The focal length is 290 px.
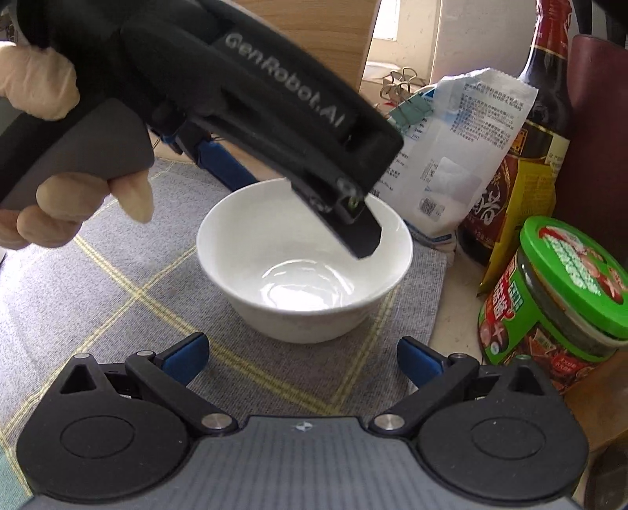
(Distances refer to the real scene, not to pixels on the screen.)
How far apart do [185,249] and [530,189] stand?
0.25 meters

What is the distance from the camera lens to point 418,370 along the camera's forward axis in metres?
0.11

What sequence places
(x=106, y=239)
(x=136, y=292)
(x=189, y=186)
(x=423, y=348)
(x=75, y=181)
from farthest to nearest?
(x=189, y=186), (x=106, y=239), (x=136, y=292), (x=423, y=348), (x=75, y=181)

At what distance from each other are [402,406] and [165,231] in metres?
0.23

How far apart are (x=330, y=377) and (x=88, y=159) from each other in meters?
0.15

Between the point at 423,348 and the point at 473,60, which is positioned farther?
the point at 473,60

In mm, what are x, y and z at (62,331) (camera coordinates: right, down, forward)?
(-170, 44, 149)

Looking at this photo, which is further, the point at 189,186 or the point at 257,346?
the point at 189,186

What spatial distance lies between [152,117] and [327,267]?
138 millimetres

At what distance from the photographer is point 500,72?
12.8 centimetres

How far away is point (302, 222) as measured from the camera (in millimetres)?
191

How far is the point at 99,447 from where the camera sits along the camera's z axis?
0.121 feet

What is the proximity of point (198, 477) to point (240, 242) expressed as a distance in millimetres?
147

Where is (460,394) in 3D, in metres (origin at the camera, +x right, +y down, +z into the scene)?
(0.047, 0.038, 0.074)

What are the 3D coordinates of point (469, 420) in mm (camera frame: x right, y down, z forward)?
(35, 32, 48)

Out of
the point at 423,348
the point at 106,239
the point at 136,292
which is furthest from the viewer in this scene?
the point at 106,239

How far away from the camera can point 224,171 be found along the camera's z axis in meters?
0.17

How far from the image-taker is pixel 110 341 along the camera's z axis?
15.0 cm

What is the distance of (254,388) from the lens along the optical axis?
0.14 metres

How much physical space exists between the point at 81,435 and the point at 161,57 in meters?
0.09

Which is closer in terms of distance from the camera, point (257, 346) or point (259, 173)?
point (257, 346)

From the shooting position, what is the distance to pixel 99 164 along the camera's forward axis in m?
0.09

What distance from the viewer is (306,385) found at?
14.1cm
